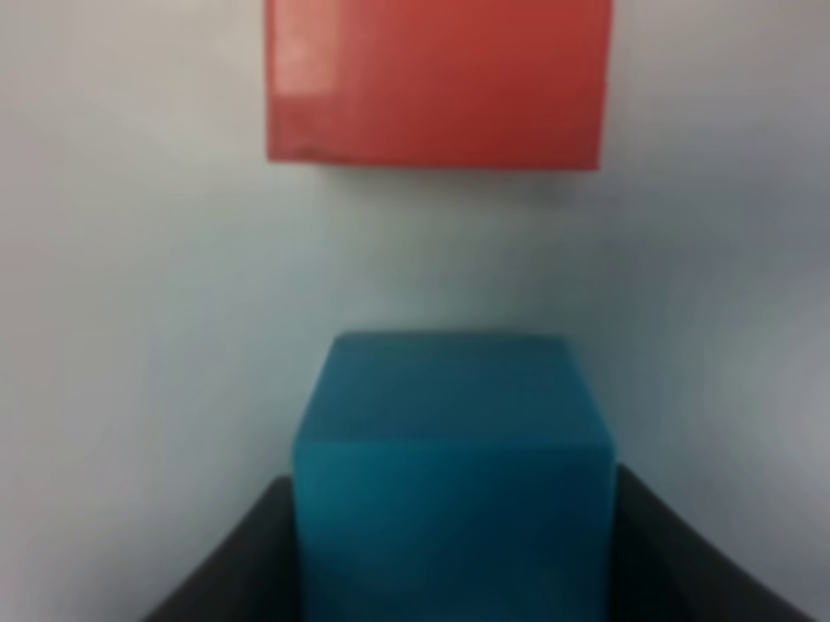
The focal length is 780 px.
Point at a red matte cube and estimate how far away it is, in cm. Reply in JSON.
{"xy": [437, 80], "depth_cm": 9.6}
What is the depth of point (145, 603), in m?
0.142
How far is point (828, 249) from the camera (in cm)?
14.3
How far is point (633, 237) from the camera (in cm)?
13.8
